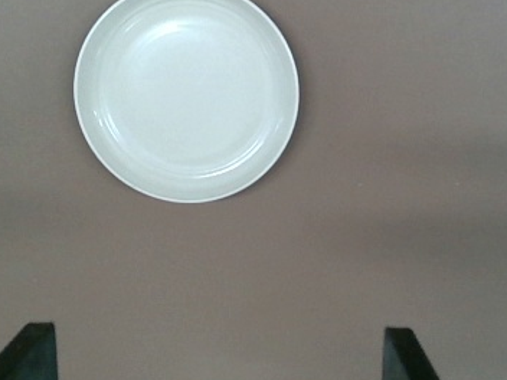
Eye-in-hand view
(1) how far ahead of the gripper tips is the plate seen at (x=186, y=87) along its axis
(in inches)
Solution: 14.1 inches ahead.
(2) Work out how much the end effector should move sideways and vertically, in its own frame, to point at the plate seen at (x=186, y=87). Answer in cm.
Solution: The gripper should go 5.4 centimetres left and 6.4 centimetres up.
